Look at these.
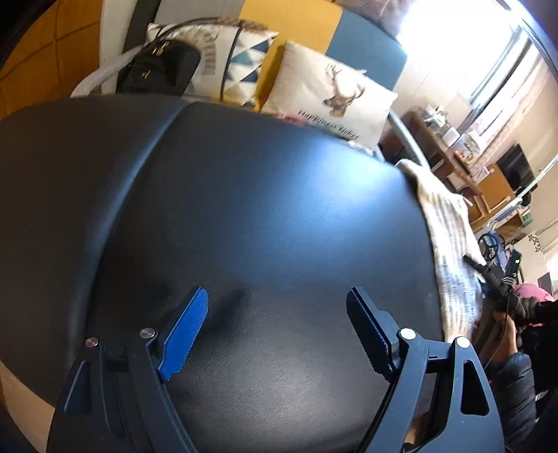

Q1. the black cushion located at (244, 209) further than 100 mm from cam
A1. Yep

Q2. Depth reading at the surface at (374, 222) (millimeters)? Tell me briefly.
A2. Roughly 301 mm from the viewpoint.

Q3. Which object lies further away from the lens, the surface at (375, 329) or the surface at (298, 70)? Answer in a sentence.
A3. The surface at (298, 70) is the farther one.

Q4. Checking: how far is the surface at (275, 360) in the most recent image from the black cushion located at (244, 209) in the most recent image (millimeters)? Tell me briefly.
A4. Roughly 164 mm in a straight line.

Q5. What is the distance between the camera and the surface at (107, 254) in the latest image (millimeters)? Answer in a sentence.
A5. The camera is 167 mm from the surface at (107, 254) in the latest image.

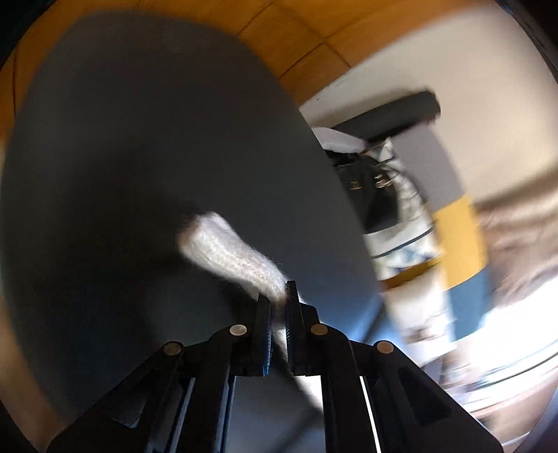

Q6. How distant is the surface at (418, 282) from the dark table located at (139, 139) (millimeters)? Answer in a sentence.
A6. I get 946 mm.

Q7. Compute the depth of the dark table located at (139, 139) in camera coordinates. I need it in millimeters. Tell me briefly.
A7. Estimated at 154 mm.

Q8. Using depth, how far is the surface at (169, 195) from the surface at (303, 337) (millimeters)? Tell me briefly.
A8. Around 151 mm, point to point.

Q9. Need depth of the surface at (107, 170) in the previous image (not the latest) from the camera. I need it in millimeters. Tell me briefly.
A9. About 209 mm.

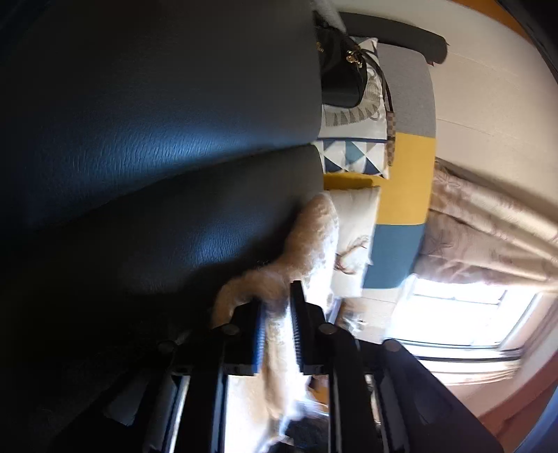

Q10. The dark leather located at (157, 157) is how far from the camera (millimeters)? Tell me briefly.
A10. 73 mm, roughly.

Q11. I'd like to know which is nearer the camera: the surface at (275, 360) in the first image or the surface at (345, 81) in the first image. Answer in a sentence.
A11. The surface at (275, 360) in the first image is closest.

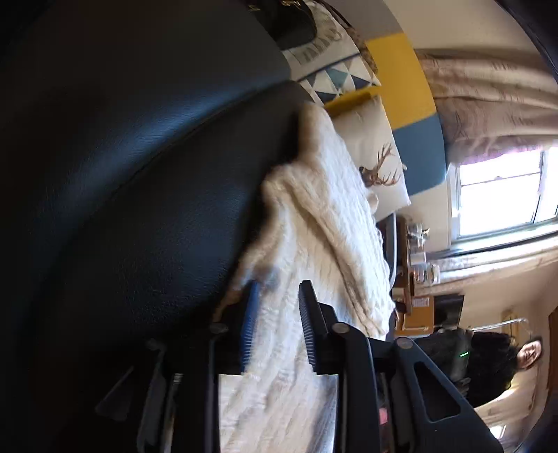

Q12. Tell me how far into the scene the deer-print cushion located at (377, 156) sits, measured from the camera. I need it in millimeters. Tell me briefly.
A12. Roughly 641 mm from the viewpoint.

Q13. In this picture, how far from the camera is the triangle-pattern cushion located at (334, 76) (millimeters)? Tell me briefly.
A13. Somewhere near 487 mm.

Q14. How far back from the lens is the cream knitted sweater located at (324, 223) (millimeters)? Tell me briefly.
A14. About 157 mm from the camera.

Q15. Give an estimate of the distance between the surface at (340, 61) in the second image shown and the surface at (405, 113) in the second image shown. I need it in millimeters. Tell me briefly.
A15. Approximately 444 mm.

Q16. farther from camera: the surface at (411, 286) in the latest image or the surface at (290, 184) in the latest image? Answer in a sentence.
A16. The surface at (411, 286) in the latest image is further.

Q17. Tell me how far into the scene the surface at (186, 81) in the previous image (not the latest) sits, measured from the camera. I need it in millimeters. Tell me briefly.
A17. Looks like 73 mm.

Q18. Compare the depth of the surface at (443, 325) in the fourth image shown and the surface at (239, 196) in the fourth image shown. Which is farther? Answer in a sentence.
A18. The more distant is the surface at (443, 325) in the fourth image shown.

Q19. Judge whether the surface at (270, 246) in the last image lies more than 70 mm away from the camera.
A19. Yep

